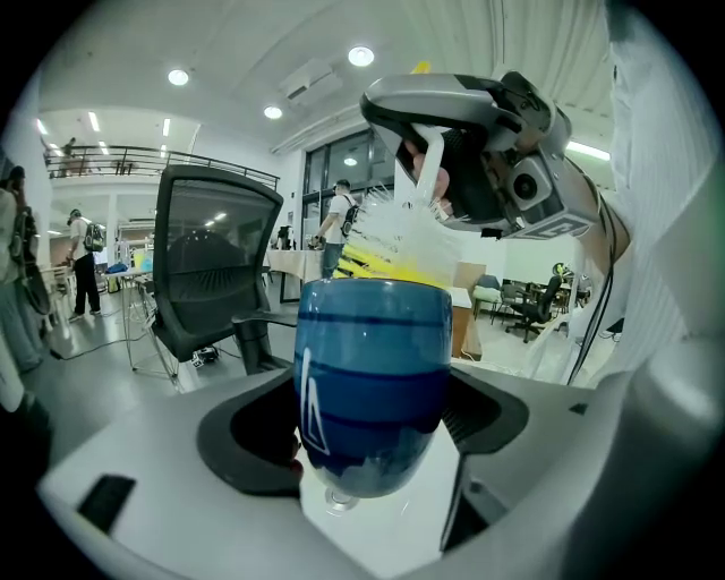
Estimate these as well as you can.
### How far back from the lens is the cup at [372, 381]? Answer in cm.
Somewhere near 7.1 centimeters.

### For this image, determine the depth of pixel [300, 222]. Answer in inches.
Estimated at 194.9 inches.

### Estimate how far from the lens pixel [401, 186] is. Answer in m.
Looks like 3.478 meters.

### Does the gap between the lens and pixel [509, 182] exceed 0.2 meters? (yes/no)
No

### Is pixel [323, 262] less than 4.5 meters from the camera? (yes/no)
Yes

